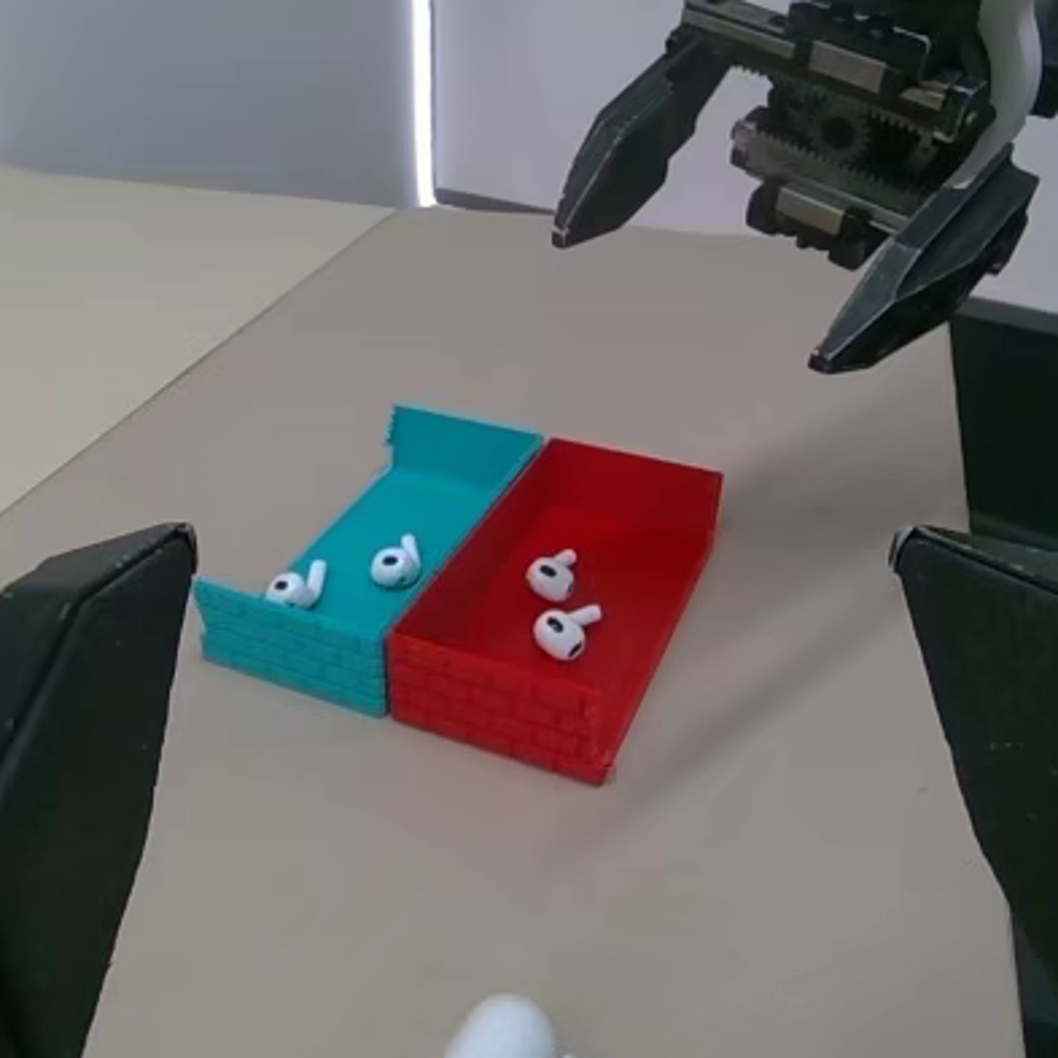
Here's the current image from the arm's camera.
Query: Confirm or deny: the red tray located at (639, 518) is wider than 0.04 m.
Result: Yes
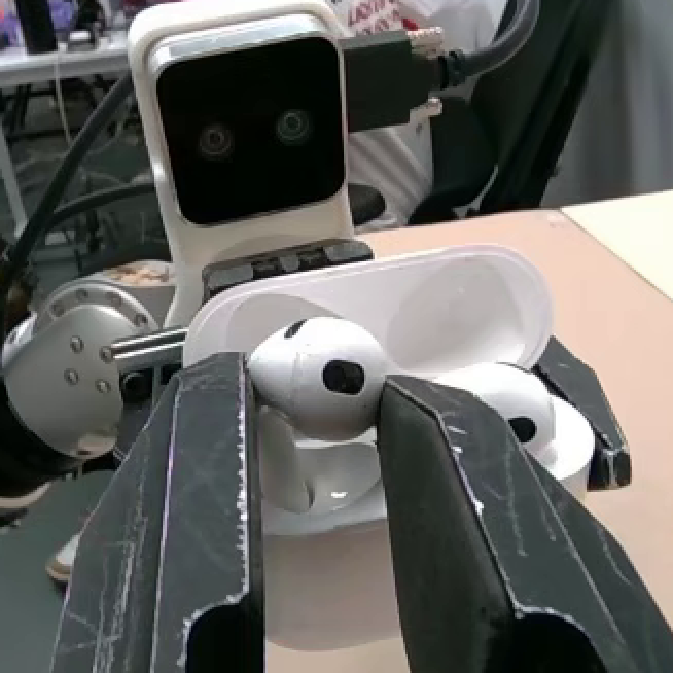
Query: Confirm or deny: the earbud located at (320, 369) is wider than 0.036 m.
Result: No
